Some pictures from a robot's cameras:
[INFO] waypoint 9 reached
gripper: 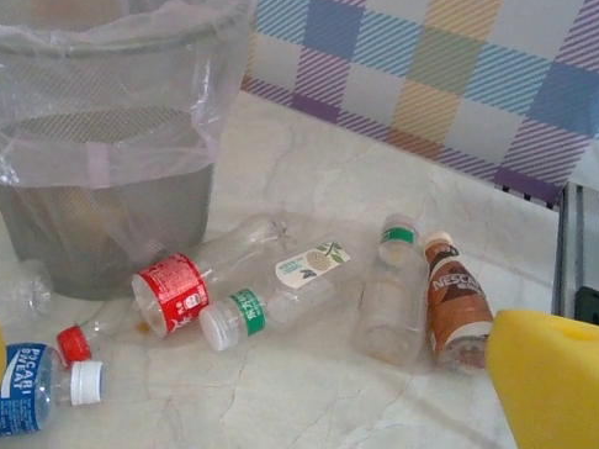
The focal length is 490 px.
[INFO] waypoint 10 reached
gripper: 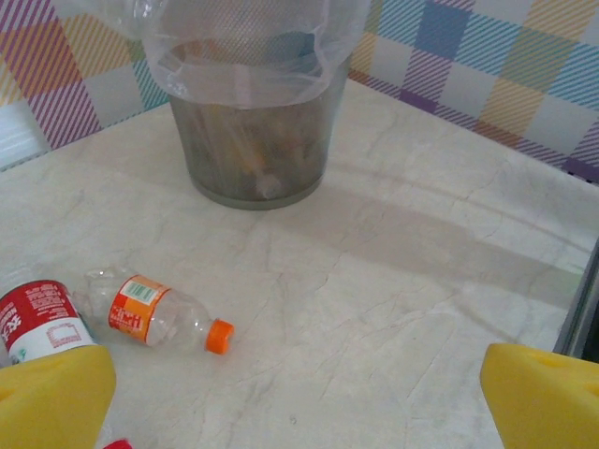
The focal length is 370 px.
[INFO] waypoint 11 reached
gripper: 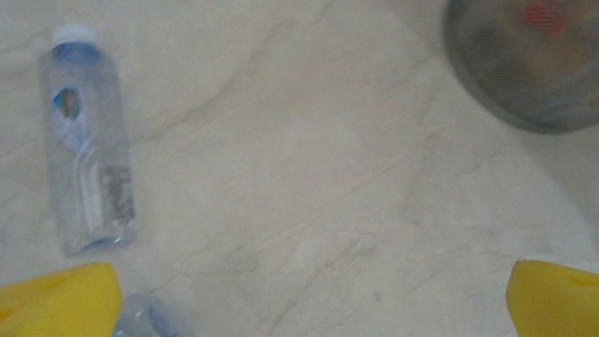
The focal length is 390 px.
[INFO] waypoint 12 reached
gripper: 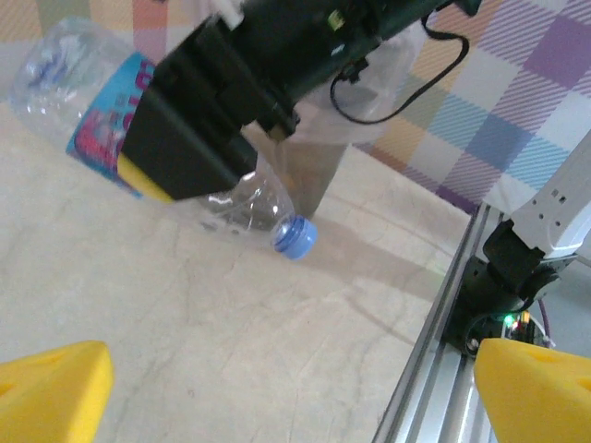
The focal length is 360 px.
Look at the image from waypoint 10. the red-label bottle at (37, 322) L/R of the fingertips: Left
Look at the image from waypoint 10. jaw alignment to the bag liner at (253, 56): Left: 0.037 m, then up: 0.065 m
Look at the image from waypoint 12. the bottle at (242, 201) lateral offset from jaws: Left: 0.031 m
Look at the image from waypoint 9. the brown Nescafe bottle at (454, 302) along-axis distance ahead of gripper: 0.266 m
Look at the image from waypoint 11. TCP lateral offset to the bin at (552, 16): Right: 0.193 m
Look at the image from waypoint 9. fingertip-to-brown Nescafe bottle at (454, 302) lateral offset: Right: 0.195 m
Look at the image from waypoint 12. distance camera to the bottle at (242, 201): 0.230 m
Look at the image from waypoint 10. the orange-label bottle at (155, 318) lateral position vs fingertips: Left: 0.128 m
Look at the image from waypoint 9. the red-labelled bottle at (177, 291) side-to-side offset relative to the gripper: Left: 0.056 m
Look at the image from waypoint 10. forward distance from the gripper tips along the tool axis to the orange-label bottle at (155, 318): 0.198 m
